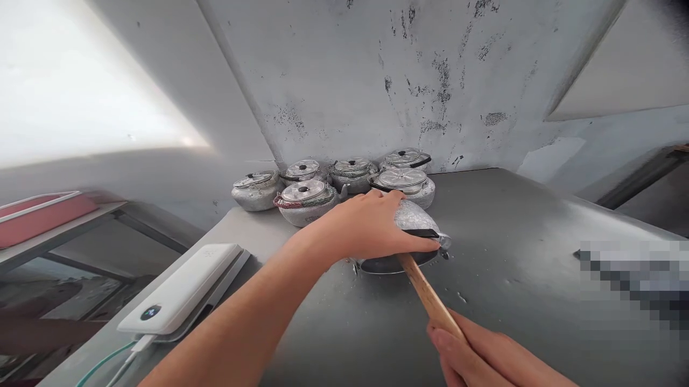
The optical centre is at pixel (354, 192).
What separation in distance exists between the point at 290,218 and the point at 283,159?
32.4 cm

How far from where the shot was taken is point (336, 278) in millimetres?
277

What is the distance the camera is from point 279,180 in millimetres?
508

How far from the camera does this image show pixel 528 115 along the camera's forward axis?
48.1 cm

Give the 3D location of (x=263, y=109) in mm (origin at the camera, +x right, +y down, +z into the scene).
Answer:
(-248, -303, 465)

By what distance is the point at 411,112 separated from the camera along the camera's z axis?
0.478 meters

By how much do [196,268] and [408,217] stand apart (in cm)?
33.9

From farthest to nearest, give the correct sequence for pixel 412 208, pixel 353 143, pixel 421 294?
pixel 353 143
pixel 412 208
pixel 421 294

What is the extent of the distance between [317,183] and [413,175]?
22.5 centimetres

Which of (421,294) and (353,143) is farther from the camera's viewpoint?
(353,143)

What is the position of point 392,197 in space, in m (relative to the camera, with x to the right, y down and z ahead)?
(0.049, 0.009, 0.217)

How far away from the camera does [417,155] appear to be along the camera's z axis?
47.7cm

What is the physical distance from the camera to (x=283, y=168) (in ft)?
1.976

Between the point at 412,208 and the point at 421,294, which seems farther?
the point at 412,208

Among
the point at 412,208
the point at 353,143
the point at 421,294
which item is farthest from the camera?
the point at 353,143

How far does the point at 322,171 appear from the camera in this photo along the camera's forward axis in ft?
1.656

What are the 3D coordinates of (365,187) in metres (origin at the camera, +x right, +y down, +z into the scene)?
(0.030, -0.019, 0.474)

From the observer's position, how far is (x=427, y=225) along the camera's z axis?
0.698ft

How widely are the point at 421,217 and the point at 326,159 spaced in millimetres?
450

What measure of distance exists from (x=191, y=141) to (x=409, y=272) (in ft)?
2.391

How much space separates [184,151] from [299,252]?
0.683 meters

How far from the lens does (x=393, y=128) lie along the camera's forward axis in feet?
1.674
